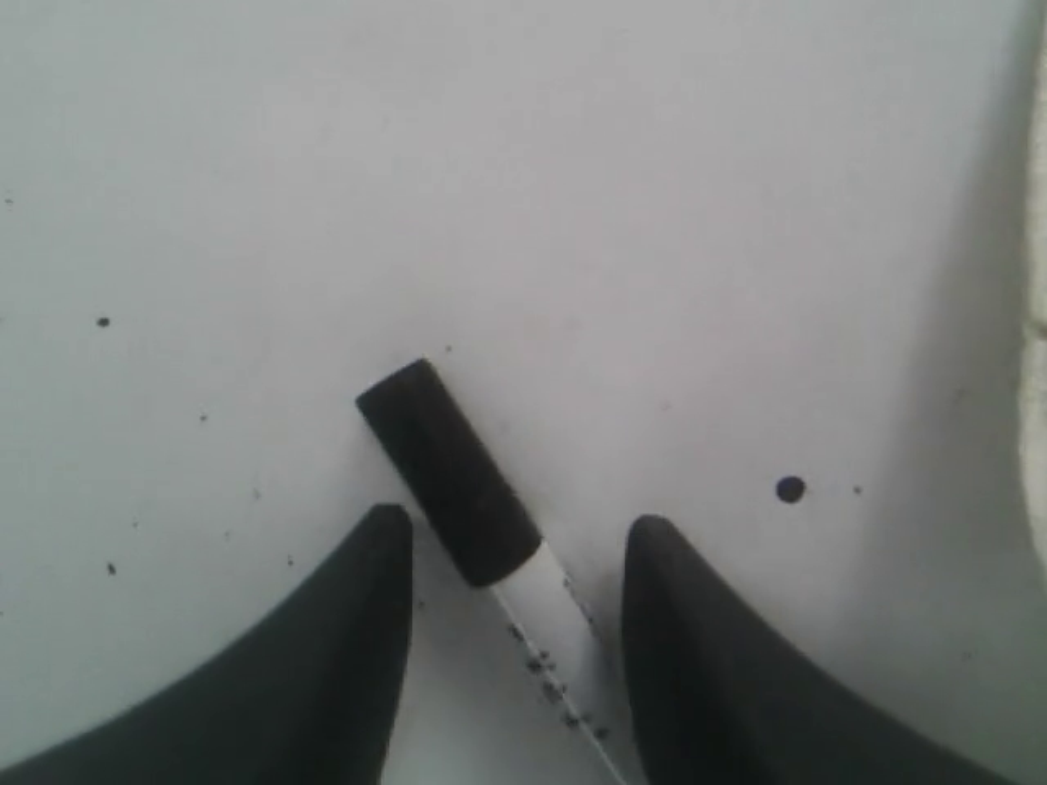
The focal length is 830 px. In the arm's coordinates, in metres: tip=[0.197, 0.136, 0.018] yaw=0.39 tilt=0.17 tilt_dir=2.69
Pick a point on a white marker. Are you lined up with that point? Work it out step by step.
White marker: pixel (540, 630)
Spot straight below the gripper: (519, 577)
Error right in the image: about 0.004 m
Error up in the image: about -0.009 m
Image right, in the arm's axes = (cos(yaw), sin(yaw)) = (cos(0.39), sin(0.39)) = (0.925, 0.380)
Image up, in the arm's axes = (-sin(yaw), cos(yaw)) = (-0.380, 0.925)
Move = error right * image right + error up * image up = 0.004 * (0.925, 0.380) + (-0.009) * (-0.380, 0.925) = (0.007, -0.007) m
Target = tip + move = (0.197, 0.136) + (0.007, -0.007) = (0.204, 0.129) m
Length of the move = sqrt(0.007^2 + (-0.007)^2) = 0.010 m
Lined up (within 0.02 m)? 0.010 < 0.02, so yes
